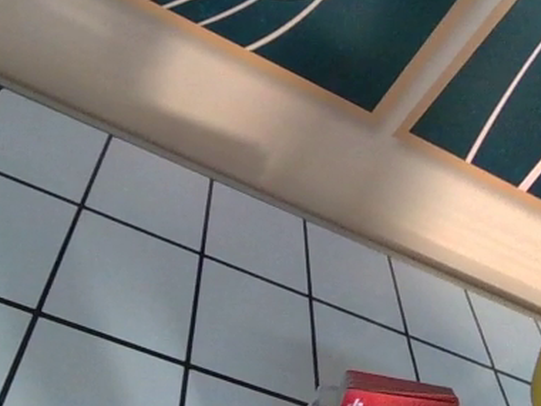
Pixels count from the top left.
(1) Would you say the spot at [298, 375] or the spot at [80, 51] is farther from the camera?
Solution: the spot at [80, 51]
(2) Is the separation between the spot at [46, 51] and the camera under 400 millimeters? (yes/no)
Solution: no
(3) Could you estimate how far the spot at [167, 148] is from the camera?
Solution: 541 millimeters
(4) What is the depth value of the spot at [106, 215]?
Solution: 422 millimeters
(5) Next, the distance between the spot at [167, 148] and the spot at [80, 51].
Solution: 121 millimeters
(6) From the camera, how far is the spot at [305, 312]?
Solution: 461 millimeters
(7) What is the depth value of the spot at [305, 134]?
Solution: 538 millimeters
